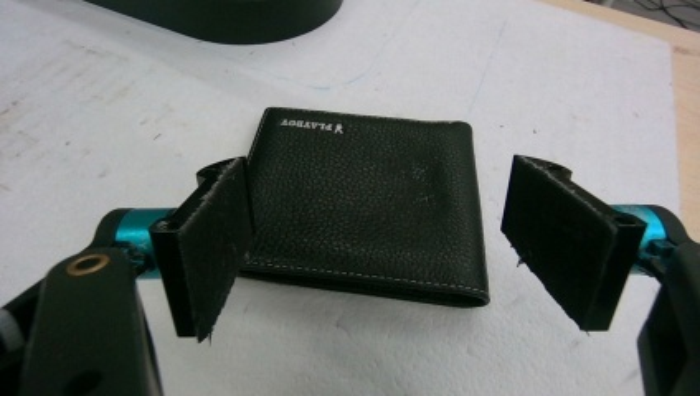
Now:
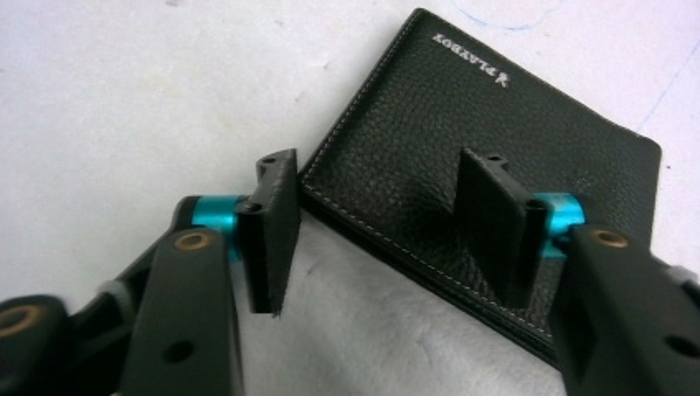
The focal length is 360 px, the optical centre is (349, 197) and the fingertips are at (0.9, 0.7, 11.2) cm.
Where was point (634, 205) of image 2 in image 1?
[458, 171]
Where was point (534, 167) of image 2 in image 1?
[379, 176]
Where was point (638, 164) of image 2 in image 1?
[453, 142]
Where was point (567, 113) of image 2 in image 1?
[392, 129]
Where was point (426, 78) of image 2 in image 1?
[286, 153]
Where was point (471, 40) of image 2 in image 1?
[309, 113]
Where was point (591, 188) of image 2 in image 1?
[425, 173]
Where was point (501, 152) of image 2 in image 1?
[351, 177]
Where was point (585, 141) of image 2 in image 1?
[411, 142]
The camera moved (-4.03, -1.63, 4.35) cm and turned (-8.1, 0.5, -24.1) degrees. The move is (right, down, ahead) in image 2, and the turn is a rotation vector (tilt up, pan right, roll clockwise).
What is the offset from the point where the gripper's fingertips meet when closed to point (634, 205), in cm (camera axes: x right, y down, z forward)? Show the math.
Match in image 1: (458, 171)
Lens distortion: small
Without the rotation = (458, 171) rotated by (8.1, -0.5, 24.1) degrees = (468, 168)
Shift in x = 468 − 634 = -166 px
Pixels from centre = 468 − 349 = 119 px
Depth = (focal length × move right − pixels from centre × move ahead) ÷ shift = (360 × (-4.03) − 119 × 4.35) ÷ (-166) = (-1450.8 − 517.65) ÷ (-166) = -1968.45 ÷ (-166) = 11.9 cm
Right of the camera = (x − centre x) × depth ÷ focal length = (634 − 349) × 11.9 ÷ 360 = 9.4 cm
Down from the camera = (y − centre y) × depth ÷ focal length = (205 − 197) × 11.9 ÷ 360 = 0.3 cm
From the fingertips = (right, down, depth) − fingertips = (9.4, 0.3, 11.9) − (0.9, 0.7, 11.2) = (8.5, -0.4, 0.7) cm
Between the fingers? no
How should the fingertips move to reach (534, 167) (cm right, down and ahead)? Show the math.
Match in image 1: (379, 176)
Lens distortion: small
Without the rotation = (379, 176) rotated by (8.1, -0.5, 24.1) degrees = (393, 139)
Shift in x = 393 − 534 = -141 px
Pixels from centre = 393 − 349 = 44 px
Depth = (focal length × move right − pixels from centre × move ahead) ÷ shift = (360 × (-4.03) − 44 × 4.35) ÷ (-141) = (-1450.8 − 191.4) ÷ (-141) = -1642.2 ÷ (-141) = 11.6 cm
Right of the camera = (x − centre x) × depth ÷ focal length = (534 − 349) × 11.6 ÷ 360 = 6.0 cm
Down from the camera = (y − centre y) × depth ÷ focal length = (167 − 197) × 11.6 ÷ 360 = -1.0 cm
From the fingertips = (right, down, depth) − fingertips = (6.0, -1.0, 11.6) − (0.9, 0.7, 11.2) = (5.1, -1.7, 0.4) cm
Between the fingers? no
